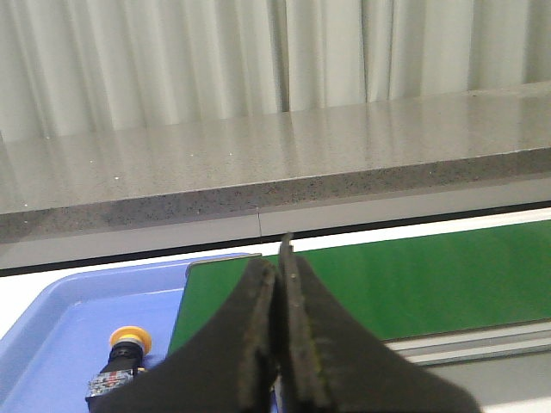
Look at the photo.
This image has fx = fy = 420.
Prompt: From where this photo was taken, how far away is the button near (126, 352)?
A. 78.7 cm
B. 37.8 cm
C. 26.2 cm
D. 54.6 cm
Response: B.

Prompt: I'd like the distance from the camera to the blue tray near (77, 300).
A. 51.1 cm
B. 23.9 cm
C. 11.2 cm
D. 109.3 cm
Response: A.

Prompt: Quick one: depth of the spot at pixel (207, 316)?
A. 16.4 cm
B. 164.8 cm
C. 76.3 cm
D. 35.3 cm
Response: D.

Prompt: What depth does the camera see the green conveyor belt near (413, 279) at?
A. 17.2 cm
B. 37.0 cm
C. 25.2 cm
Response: B.

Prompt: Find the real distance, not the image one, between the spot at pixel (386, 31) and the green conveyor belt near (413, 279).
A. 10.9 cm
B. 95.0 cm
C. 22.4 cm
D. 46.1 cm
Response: B.

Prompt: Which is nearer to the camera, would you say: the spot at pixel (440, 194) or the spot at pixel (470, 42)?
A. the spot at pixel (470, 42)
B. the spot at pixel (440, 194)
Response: B.

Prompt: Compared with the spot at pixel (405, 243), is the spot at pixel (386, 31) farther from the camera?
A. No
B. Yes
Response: B.

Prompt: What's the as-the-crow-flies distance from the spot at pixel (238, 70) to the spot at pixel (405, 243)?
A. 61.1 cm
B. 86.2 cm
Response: B.

